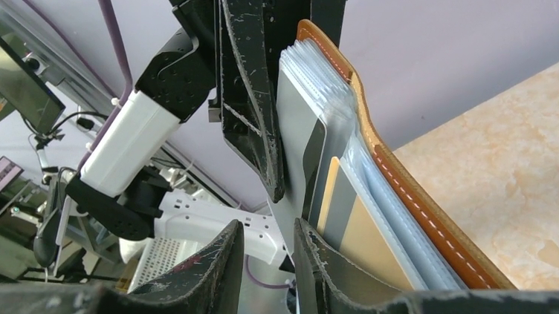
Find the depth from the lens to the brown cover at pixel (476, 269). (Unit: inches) about 3.2 in
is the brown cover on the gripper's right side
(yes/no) yes
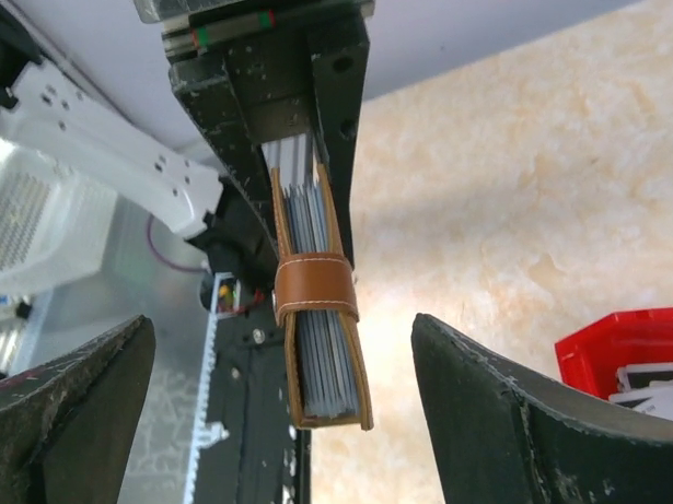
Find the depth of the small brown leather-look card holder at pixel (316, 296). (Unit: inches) about 6.7 in
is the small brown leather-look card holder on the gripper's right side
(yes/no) yes
